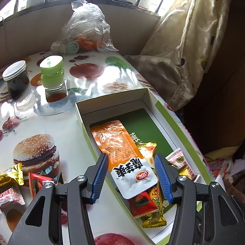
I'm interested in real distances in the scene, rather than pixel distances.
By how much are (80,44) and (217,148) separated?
3.545 feet

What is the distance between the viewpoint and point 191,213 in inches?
1.54

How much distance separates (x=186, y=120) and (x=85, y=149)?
877 millimetres

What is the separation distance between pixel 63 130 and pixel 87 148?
5.3 centimetres

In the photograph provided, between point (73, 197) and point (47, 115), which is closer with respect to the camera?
point (73, 197)

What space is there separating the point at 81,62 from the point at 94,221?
375mm

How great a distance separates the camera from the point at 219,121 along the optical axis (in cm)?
62.6

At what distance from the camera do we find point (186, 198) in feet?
0.166

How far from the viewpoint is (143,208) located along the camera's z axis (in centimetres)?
11.5

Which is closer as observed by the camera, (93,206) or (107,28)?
(93,206)

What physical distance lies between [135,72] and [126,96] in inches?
5.96

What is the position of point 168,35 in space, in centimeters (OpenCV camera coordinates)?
(23.7, -47.6, 46.4)

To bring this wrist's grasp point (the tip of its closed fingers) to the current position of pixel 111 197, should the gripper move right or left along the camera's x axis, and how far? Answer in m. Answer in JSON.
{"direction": "left", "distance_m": 0.026}

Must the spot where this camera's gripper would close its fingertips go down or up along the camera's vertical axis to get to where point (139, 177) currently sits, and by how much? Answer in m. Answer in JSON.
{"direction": "down", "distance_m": 0.031}

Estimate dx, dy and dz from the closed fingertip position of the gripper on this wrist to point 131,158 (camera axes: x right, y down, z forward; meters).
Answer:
(0.004, 0.010, 0.024)

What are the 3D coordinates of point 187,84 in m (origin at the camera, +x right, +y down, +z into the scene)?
(0.319, -0.193, 0.492)

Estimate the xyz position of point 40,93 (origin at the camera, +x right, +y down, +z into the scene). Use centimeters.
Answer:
(-18.4, -6.5, 20.5)

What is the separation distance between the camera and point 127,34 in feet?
1.533

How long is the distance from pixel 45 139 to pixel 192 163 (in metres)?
0.262

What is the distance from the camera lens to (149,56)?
516mm

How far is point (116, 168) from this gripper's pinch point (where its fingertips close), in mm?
29

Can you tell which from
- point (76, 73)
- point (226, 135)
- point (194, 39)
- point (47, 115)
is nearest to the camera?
point (47, 115)

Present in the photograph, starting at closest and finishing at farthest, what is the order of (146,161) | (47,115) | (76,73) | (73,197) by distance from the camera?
(73,197), (146,161), (47,115), (76,73)

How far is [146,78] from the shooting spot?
1.751 ft

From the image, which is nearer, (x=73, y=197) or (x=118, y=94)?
(x=73, y=197)

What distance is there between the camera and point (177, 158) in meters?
0.173

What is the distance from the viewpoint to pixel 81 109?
182mm
